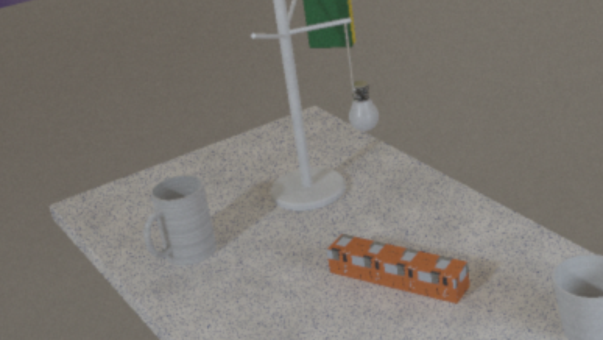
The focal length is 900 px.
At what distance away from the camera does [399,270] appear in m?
1.191

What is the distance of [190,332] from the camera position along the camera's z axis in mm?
1200

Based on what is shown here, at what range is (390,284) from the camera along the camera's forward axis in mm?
1213

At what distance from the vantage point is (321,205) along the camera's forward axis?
1423mm

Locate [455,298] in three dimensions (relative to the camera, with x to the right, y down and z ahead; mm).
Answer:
(200, 168, 1158)

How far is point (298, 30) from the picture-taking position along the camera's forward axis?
1.338 m

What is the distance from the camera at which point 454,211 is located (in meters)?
1.362

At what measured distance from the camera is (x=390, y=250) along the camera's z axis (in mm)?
1221

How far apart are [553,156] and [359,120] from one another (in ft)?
5.474

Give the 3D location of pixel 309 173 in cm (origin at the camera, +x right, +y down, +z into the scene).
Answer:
(1.4, 0.6, 145.5)

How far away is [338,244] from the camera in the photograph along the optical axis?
4.113 feet

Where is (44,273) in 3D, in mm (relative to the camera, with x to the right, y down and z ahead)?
(-717, 291, 2696)

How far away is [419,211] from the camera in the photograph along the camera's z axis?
54.19 inches
